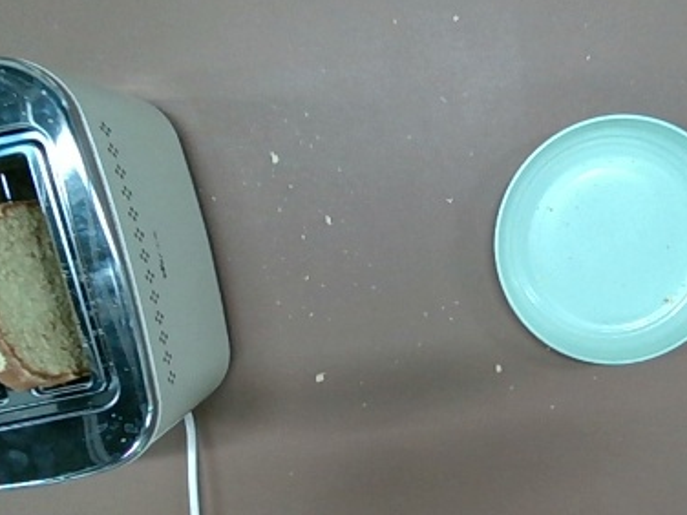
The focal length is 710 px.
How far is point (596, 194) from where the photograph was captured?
1.813 feet

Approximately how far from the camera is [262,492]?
0.62 m

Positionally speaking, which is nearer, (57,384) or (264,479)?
(57,384)

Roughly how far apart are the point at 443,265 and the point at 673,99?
22.7cm

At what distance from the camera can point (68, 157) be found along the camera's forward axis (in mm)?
427

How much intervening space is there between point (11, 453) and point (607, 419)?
44.2cm

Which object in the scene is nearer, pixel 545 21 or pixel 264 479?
pixel 545 21

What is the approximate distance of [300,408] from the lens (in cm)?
60.6

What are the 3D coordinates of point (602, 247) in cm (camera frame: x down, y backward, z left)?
(-0.9, -55.5, -21.0)

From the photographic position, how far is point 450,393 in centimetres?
58.9

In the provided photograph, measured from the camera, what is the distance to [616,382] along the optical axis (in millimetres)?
569

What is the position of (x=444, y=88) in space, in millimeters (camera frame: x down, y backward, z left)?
(-133, -569, -82)

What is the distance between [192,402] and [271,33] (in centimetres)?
29.1

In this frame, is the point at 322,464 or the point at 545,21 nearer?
the point at 545,21

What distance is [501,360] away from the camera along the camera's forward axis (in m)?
0.58

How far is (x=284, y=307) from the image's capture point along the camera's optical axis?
60.0cm

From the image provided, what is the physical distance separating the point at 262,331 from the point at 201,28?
0.803 ft
